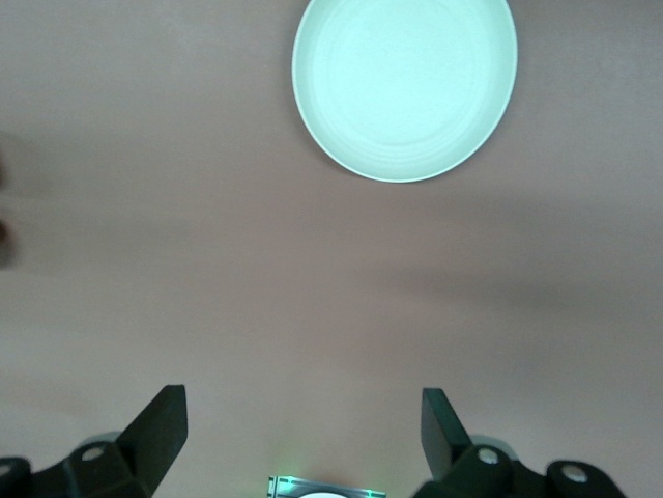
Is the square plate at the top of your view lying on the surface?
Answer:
The plate at the top of the view is round, not square.
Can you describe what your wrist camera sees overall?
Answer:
A pale mint-green round plate lies on a plain greyish surface, partly cut off by the top of the view. Two black gripper fingers reach in from the bottom corners, with a shiny, greenish-edged object partly visible between them at the bottom edge. Two small, dark, blurry shapes are at the left edge.
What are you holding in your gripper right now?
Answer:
Nothing, the gripper is empty.
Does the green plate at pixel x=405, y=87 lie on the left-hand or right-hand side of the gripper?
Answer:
right
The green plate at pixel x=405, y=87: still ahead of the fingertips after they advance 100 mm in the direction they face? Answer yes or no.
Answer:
yes
